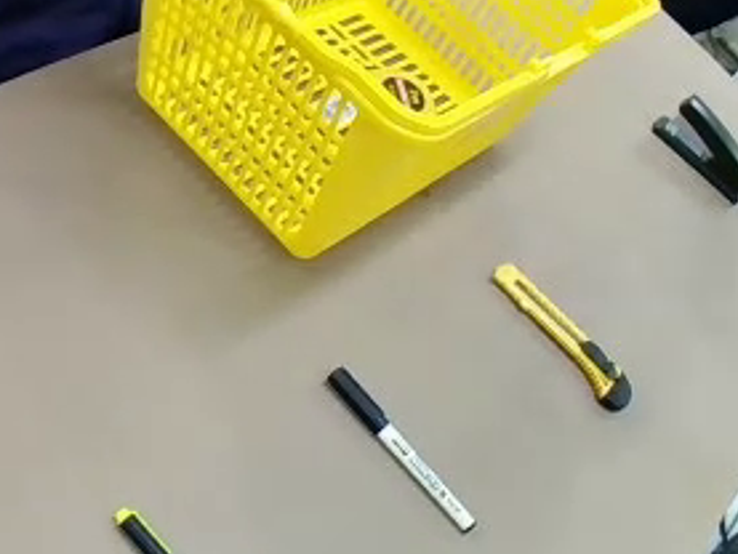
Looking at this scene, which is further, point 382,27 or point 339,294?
point 382,27

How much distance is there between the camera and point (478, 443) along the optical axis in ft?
2.159

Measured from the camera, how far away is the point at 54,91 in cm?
67.5

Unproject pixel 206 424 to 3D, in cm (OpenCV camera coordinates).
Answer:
(-9.9, 9.0, 57.8)

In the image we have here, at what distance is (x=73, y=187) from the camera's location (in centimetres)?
63.4

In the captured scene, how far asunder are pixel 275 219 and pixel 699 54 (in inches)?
28.52

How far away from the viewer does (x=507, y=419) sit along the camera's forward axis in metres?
0.681

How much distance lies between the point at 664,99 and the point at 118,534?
781 mm

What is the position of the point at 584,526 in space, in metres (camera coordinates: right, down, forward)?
(0.156, 0.173, 0.658)

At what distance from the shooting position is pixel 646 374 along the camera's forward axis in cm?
77.0

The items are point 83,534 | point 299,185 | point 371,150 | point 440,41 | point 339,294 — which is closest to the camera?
point 83,534

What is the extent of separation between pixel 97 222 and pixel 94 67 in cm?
14.8

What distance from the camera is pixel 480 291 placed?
2.428ft

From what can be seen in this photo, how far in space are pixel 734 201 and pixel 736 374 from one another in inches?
9.16

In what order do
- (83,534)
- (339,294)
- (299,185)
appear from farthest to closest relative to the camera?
(339,294) > (299,185) > (83,534)

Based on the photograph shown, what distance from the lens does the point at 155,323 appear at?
602 mm

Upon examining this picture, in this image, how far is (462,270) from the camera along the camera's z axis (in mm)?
745

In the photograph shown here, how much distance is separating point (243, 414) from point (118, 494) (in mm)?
99

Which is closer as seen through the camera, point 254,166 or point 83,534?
point 83,534

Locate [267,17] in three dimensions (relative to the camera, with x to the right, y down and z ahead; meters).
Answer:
(-0.055, -0.147, 0.531)

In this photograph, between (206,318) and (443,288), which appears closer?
(206,318)

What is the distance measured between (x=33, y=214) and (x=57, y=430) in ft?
0.514

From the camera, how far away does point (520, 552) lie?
621 mm
